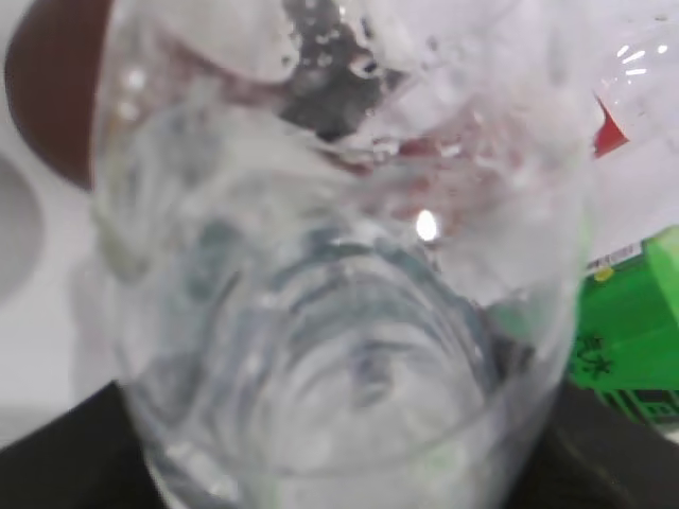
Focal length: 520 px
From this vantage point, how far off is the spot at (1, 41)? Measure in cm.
21.4 cm from the camera.
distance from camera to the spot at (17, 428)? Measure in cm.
14.4 cm or so.
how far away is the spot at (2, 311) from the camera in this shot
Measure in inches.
6.4 in, roughly.
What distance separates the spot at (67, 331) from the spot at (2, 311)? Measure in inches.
Around 0.8 in.
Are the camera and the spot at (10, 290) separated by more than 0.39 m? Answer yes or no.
No.
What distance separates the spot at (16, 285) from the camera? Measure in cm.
Somewhere near 16.9 cm.
